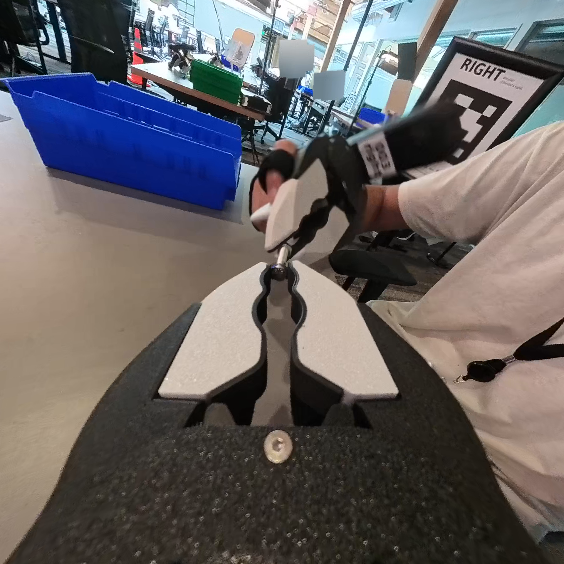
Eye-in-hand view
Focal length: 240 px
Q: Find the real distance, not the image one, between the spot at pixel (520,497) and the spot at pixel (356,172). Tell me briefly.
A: About 0.448 meters.
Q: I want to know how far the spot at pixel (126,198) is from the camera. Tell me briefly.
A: Roughly 0.366 meters from the viewpoint.
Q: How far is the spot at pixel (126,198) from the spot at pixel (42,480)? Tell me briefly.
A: 0.349 meters or so.
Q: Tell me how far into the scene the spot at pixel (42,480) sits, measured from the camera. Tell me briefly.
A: Around 0.138 meters.
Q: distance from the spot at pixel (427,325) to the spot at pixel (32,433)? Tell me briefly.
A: Roughly 0.502 meters in a straight line.
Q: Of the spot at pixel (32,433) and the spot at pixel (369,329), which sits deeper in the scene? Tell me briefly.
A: The spot at pixel (32,433), by depth.
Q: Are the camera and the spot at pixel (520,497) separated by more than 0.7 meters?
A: no
